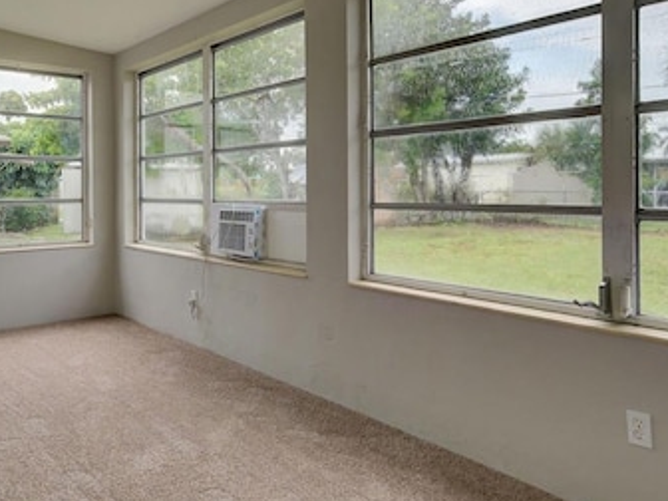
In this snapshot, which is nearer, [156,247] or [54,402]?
[54,402]

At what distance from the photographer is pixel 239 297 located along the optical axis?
13.3 feet

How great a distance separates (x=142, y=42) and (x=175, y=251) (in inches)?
74.3

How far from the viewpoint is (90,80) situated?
5.22 meters

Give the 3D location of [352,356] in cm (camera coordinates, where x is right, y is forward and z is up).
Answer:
(8, 329, -58)

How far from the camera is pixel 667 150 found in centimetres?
227

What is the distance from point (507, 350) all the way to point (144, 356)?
8.69ft

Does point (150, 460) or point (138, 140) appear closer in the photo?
point (150, 460)

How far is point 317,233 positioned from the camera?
3.45 meters

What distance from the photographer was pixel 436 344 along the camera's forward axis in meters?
2.87

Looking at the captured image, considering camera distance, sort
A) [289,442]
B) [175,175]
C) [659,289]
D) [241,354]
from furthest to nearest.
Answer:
[175,175], [241,354], [289,442], [659,289]

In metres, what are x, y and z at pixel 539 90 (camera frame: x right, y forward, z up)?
(0.86, 2.59, 0.69)

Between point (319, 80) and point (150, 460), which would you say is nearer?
point (150, 460)

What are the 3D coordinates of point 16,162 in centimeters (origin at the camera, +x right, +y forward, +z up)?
(-282, 485, 78)

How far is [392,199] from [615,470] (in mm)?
1548

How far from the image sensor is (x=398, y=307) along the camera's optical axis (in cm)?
302

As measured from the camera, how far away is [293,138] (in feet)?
12.3

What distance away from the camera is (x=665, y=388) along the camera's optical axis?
7.20 feet

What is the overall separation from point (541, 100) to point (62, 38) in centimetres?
416

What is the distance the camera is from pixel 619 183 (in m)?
2.35

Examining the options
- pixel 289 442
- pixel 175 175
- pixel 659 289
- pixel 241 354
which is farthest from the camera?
pixel 175 175

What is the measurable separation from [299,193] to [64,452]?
6.54ft

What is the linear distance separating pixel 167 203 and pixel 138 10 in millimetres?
1617
